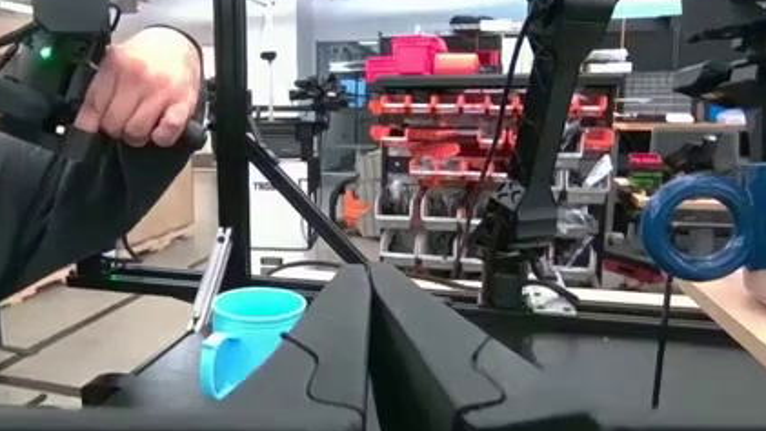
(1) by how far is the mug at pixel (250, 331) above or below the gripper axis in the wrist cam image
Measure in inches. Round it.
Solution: Down by 9 inches.
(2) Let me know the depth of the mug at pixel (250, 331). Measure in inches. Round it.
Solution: ~20 inches.
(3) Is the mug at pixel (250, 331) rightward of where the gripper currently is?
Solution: Nope.
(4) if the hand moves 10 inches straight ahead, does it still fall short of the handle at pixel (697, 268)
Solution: Nope.
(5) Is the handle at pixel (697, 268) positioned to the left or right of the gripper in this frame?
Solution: Right.
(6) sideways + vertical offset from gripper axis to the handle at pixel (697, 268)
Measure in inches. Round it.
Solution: Right by 8 inches; down by 4 inches.
